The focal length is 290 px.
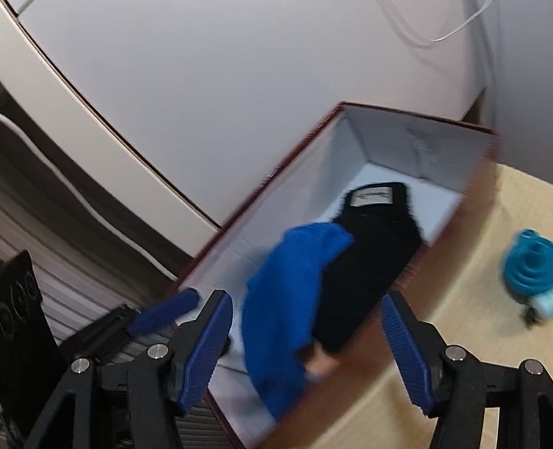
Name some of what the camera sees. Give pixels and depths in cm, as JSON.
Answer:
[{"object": "blue towel", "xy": [286, 307], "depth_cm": 22.1}, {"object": "teal collapsible funnel", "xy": [531, 270], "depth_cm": 16.5}]

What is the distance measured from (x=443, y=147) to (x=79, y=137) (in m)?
0.323

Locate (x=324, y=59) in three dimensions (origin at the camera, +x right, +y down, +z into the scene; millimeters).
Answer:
(48, -180, 270)

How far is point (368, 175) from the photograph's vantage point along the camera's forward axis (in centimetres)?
35.9

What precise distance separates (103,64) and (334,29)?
0.773ft

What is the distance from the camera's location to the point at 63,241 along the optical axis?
31.5cm

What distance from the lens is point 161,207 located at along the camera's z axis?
0.826 ft

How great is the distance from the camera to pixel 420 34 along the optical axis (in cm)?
32.2

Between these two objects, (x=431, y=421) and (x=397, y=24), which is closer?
(x=431, y=421)

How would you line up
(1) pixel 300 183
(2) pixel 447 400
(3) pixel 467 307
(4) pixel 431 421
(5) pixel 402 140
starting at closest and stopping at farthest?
(2) pixel 447 400, (4) pixel 431 421, (3) pixel 467 307, (5) pixel 402 140, (1) pixel 300 183

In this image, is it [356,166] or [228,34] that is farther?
[356,166]

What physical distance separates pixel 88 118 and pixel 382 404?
34.8cm

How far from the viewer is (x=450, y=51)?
380mm

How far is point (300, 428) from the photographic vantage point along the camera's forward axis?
6.89 inches

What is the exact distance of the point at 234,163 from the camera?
27.8 centimetres

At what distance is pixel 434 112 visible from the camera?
432 mm

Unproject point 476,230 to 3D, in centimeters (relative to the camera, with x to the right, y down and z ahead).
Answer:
(18.7, 0.6, 22.1)

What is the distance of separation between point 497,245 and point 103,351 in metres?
0.354
